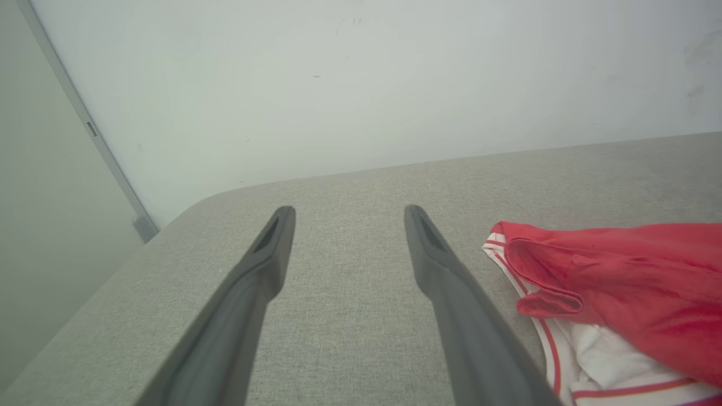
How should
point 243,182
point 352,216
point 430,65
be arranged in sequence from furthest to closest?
point 243,182 > point 430,65 > point 352,216

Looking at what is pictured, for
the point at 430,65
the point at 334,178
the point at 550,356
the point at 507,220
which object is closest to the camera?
the point at 550,356

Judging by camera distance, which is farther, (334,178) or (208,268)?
(334,178)

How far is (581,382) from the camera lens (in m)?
0.163

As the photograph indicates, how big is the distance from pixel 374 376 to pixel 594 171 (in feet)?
1.274

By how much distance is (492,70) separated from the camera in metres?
0.590

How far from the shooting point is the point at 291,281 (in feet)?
0.916

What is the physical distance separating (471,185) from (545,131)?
41.3 centimetres

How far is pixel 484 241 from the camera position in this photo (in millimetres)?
282

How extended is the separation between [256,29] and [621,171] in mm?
694

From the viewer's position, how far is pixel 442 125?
2.142ft

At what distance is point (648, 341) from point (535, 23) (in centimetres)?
61.4

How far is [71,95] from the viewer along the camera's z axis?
63.4cm

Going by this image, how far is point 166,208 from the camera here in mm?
830

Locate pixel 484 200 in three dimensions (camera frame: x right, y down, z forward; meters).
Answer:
(0.156, 0.008, 0.344)

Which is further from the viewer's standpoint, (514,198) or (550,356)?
(514,198)

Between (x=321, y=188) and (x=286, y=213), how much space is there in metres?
0.370

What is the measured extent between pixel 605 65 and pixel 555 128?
6.19 inches

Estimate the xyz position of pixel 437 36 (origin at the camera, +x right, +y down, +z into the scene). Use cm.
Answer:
(16.1, -33.0, 56.6)

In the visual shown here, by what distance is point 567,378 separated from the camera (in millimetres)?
166

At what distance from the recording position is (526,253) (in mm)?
203

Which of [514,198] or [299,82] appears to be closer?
[514,198]

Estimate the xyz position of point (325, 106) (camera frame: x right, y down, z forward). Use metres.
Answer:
(-0.084, -0.206, 0.648)
